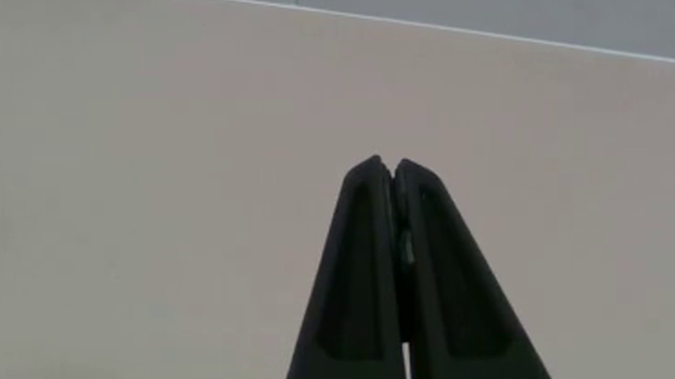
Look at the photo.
point (x=128, y=367) distance from viewpoint: 335 mm.
3D dist point (x=172, y=121) to point (x=128, y=367): 227 mm.
camera depth of point (x=6, y=372): 331 mm.
estimated depth of point (x=152, y=193): 438 mm.
point (x=357, y=86) depth value: 549 mm.
point (x=52, y=189) z distance from camera: 437 mm.
